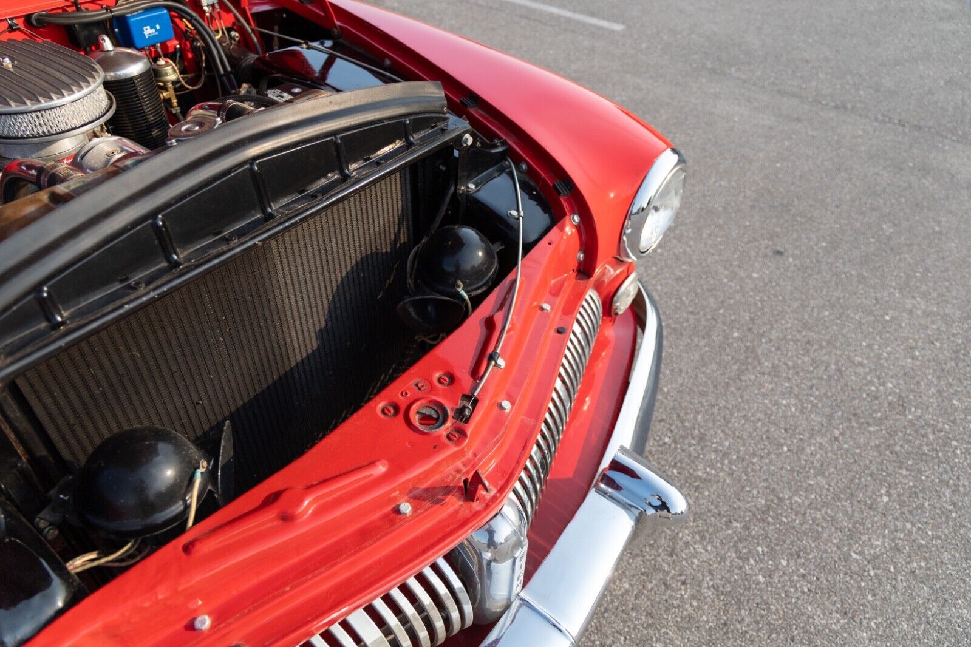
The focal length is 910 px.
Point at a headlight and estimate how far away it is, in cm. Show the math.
Position in the image: (653, 206)
Edges: (629, 260), (677, 150)
Span in the image = sqrt((677 - 629)^2 + (260 - 150)^2) = 120 px
Real span ≈ 17.6 cm
Distance = focal length * real span / span in the image = 910 * 17.6 / 120 = 133.5 cm
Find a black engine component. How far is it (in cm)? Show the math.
Position in the image: (139, 482)
Edges: (76, 511), (201, 453)
Span in the image = sqrt((201 - 76)^2 + (511 - 453)^2) = 138 px
Real span ≈ 13.0 cm
Distance = focal length * real span / span in the image = 910 * 13.0 / 138 = 85.7 cm
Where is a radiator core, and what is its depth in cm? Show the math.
Position in the image: (249, 342)
Edges: (50, 436), (403, 272)
Span in the image = sqrt((403 - 50)^2 + (436 - 272)^2) = 389 px
Real span ≈ 46.5 cm
Distance = focal length * real span / span in the image = 910 * 46.5 / 389 = 108.8 cm
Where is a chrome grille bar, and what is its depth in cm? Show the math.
Position in the image: (559, 405)
Edges: (523, 513), (596, 294)
Span in the image = sqrt((596 - 523)^2 + (513 - 294)^2) = 231 px
Real span ≈ 30.0 cm
Distance = focal length * real span / span in the image = 910 * 30.0 / 231 = 118.2 cm
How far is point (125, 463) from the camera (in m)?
0.86
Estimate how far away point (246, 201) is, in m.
0.98
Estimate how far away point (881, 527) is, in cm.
152.8
